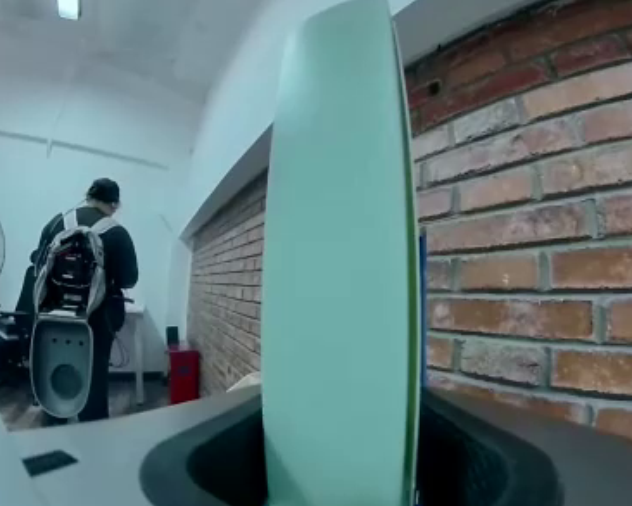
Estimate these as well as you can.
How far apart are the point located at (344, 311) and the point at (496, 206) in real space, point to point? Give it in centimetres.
About 35.2 centimeters.
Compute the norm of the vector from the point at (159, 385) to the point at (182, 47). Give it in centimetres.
They're about 317.1 centimeters apart.
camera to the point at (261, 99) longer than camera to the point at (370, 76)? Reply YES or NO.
YES.
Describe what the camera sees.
A tall pale green object, flat like a panel or book, stands upright close to the camera between dark gripper parts. Behind it are a brick wall and a white-walled room. On the left, a person in dark clothes stands facing away, near a white table.
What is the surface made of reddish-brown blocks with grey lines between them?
It is a brick wall.
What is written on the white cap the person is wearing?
The cap is black, and no writing is visible.
